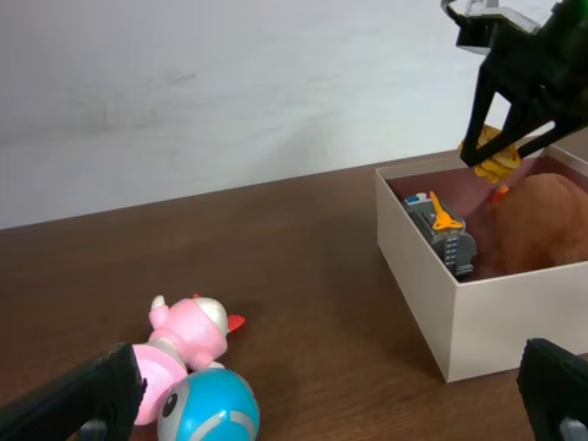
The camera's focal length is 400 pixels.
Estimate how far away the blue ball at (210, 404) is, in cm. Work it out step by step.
Physical size ≈ 5.2 cm
Opposite edges: (164, 404), (256, 404)
Apparent size = 256 − 164 = 92 px
Distance = focal length × physical size / apparent size = 400 × 5.2 / 92 = 22.6 cm
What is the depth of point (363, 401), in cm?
28.1
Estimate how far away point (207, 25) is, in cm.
51.5
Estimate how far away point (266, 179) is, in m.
0.631
